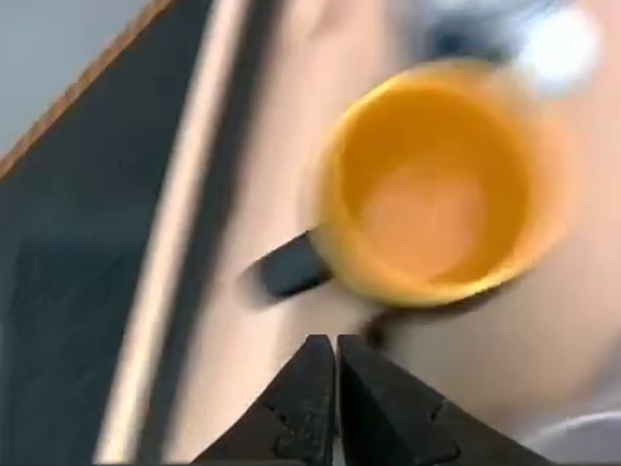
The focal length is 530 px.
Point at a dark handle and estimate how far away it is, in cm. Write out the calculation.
Pixel: (291, 270)
Edges: (280, 247), (302, 291)
Size in pixels = √((302 − 280)² + (291 − 247)²) = 49 px
Real size ≈ 2.2 cm
Distance = focal length × real size / size in pixels = 530 × 2.2 / 49 = 23.8 cm
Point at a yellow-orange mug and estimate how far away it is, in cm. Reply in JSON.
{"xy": [447, 189], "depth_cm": 19.4}
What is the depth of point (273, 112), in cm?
35.3
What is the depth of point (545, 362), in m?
0.274
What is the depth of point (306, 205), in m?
0.332
